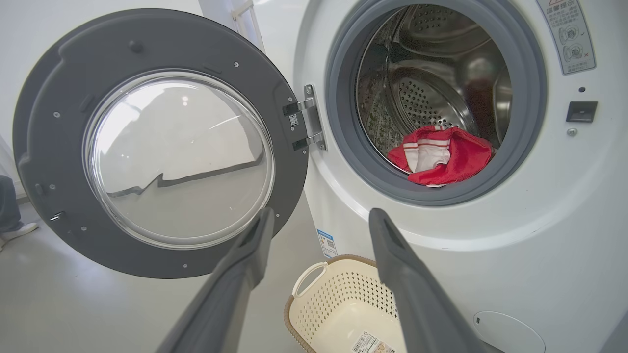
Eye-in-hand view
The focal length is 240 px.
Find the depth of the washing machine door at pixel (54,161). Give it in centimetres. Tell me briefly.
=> Around 29.8 centimetres.
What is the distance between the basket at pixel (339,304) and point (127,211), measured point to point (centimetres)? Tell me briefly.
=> Approximately 47.2 centimetres.
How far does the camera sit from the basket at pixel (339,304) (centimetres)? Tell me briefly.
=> About 55.8 centimetres.
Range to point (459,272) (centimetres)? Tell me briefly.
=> Roughly 38.5 centimetres from the viewpoint.
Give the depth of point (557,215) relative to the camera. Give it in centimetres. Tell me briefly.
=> I'd estimate 25.9 centimetres.
